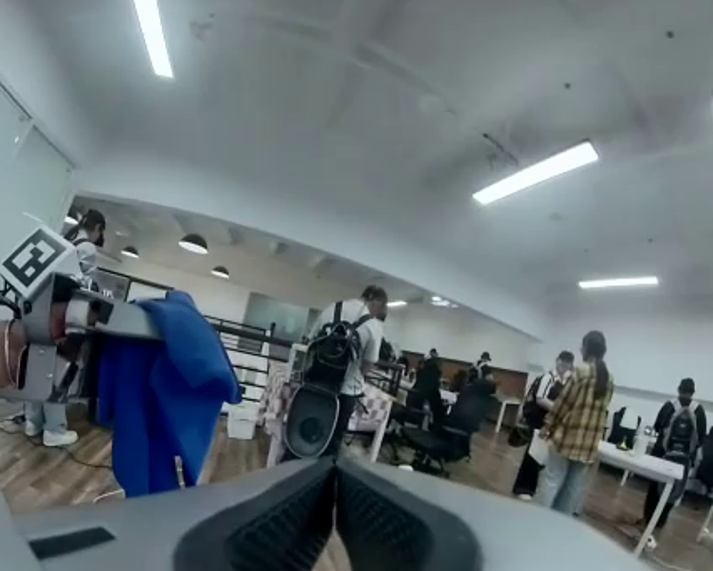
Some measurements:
Prompt: How far from the camera would you say pixel (286, 373) is? Reply in plain English.
Response: The camera's distance to pixel (286, 373) comes out to 1.72 meters.

Prompt: Give a pixel on the cloth, and its distance along the optical axis in metres.
Response: (162, 391), 0.18 meters

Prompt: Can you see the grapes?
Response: No.

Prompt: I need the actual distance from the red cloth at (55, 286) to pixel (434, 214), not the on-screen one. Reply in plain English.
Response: I can't find the red cloth in this picture.

